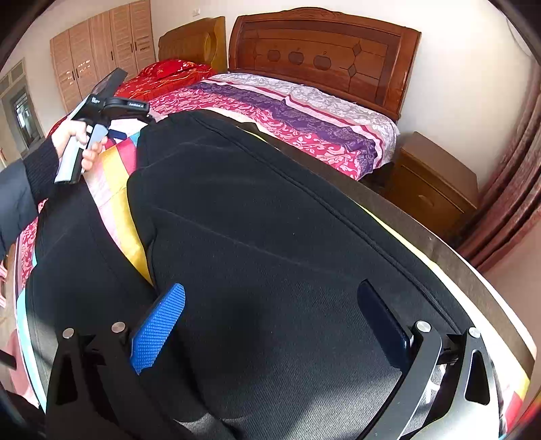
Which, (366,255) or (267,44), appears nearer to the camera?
(366,255)

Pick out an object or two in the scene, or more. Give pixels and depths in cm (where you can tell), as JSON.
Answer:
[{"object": "wooden headboard", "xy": [321, 54], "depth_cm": 104.0}, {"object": "wooden nightstand", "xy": [429, 186], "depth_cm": 81.9}, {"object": "multicoloured striped cloth", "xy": [115, 190]}, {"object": "wardrobe", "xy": [98, 51]}, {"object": "red quilt", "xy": [171, 78], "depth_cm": 166.6}]

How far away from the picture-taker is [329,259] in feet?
0.64

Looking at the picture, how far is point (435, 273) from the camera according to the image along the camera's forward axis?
0.19 m

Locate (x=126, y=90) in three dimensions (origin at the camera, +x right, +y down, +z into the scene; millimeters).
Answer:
(-1774, -1618, 1708)

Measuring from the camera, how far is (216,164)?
0.981 feet

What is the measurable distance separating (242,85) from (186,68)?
109.1 centimetres

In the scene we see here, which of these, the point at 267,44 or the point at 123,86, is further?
the point at 123,86

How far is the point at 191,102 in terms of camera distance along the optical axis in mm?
1176

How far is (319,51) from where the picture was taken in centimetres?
103.7

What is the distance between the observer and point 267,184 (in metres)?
0.26

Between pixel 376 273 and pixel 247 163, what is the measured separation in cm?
22.4

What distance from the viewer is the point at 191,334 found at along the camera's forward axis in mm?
151

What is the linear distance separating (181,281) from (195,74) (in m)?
2.29

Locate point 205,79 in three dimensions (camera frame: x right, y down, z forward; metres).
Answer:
(-0.658, -1.429, 1.657)

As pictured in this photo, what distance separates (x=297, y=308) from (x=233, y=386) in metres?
0.09

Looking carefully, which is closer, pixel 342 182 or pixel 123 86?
pixel 342 182

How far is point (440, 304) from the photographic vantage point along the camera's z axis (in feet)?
0.52
